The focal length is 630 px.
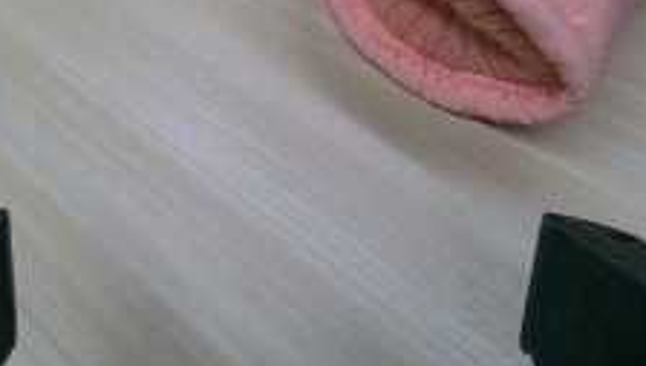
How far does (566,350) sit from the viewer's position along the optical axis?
0.089 metres

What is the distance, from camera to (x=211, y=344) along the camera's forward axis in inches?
5.26

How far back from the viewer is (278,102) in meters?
0.167

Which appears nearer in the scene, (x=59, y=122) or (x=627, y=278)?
(x=627, y=278)

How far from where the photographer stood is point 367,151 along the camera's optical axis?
16.0 centimetres

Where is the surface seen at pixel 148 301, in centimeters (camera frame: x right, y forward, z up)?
(-4.0, 13.8, -2.7)

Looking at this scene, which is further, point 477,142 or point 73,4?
point 73,4

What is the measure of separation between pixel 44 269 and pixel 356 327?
7.4cm

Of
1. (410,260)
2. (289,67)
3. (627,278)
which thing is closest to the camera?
(627,278)

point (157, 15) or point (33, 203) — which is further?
point (157, 15)

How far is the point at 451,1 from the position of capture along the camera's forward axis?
5.86 inches

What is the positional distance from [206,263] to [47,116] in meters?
0.065

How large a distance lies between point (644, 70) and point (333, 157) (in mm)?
81

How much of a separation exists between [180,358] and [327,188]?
0.053 metres

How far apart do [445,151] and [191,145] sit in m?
0.063

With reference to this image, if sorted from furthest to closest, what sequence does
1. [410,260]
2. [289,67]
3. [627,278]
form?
[289,67] > [410,260] > [627,278]

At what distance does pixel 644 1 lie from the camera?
186mm

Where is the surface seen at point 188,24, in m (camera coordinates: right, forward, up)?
(-0.040, 0.181, 0.047)

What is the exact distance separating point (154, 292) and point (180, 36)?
0.079m

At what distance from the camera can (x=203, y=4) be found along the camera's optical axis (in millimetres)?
185

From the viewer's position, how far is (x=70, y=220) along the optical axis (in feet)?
0.485

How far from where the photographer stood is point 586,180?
15.7 centimetres

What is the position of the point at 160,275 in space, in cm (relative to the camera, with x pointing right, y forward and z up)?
(-3.8, 14.1, -2.1)
